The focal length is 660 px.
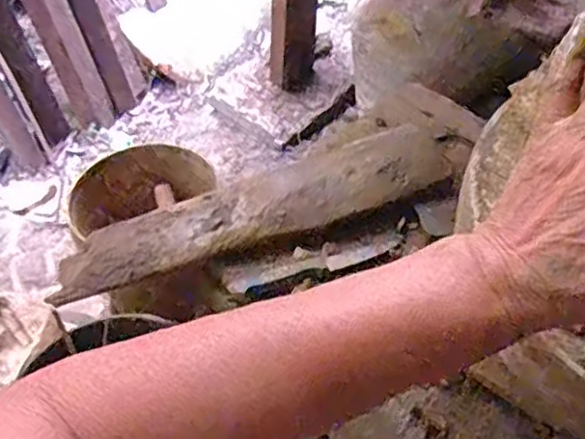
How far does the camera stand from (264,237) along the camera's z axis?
0.62 m

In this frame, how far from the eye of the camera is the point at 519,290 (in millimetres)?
283

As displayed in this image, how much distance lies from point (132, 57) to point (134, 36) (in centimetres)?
6.5

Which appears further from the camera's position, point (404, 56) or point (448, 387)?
point (404, 56)

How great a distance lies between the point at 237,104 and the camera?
1.53 m

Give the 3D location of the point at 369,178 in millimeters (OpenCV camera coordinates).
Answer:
(79, -43, 672)

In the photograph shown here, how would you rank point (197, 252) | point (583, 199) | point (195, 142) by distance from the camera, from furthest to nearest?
point (195, 142) → point (197, 252) → point (583, 199)

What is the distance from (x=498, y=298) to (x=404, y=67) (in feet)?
3.86

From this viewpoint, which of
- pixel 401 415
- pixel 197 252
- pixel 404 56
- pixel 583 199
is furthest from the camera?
pixel 404 56

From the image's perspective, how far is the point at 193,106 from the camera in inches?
66.89

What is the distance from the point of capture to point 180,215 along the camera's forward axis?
63.0 centimetres

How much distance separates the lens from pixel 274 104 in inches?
59.82

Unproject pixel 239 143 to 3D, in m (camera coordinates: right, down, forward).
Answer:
(-0.121, -0.175, 1.507)

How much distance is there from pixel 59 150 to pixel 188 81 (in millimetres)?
383

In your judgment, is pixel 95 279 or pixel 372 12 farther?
pixel 372 12

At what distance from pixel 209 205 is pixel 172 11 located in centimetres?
141.7

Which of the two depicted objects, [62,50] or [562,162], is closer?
[562,162]

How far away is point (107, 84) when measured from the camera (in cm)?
168.8

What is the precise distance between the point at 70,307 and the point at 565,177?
42.5 centimetres

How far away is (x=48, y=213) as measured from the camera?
4.906 feet

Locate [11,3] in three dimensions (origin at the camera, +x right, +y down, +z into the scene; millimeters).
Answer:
(-659, -506, 1542)

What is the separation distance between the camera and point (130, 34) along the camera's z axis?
1.79 m

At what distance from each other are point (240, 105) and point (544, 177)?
128.1 centimetres
